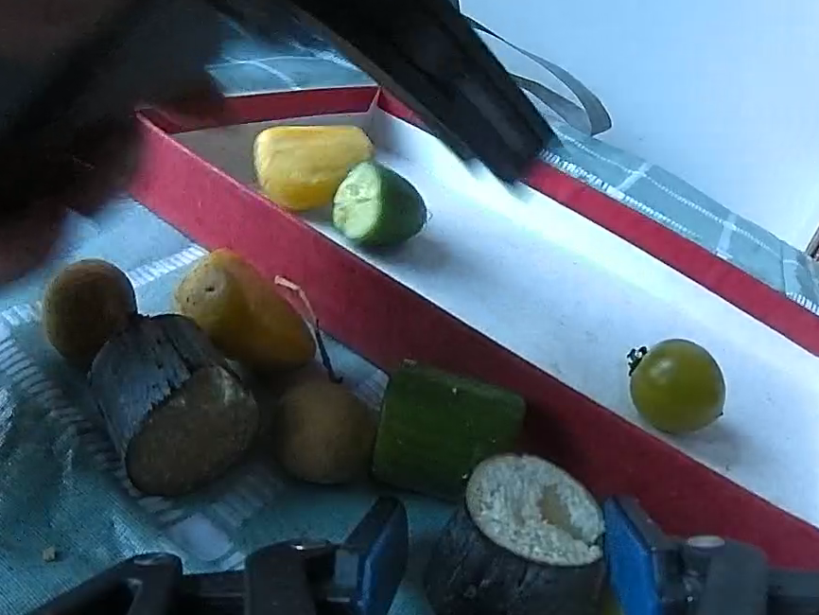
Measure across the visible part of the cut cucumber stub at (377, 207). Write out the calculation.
True size ≈ 3.8 cm
Edges: (338, 188), (420, 229)
Apparent size = √((420 - 338)² + (229 - 188)²) = 92 px
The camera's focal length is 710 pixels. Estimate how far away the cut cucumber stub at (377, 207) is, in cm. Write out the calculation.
Distance = focal length · true size / apparent size = 710 · 3.8 / 92 = 29.3 cm
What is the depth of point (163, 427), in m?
0.14
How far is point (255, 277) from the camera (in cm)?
18.7
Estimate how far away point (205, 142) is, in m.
0.28
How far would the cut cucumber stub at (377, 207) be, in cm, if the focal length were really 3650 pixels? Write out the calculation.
Distance = focal length · true size / apparent size = 3650 · 3.8 / 92 = 150.8 cm
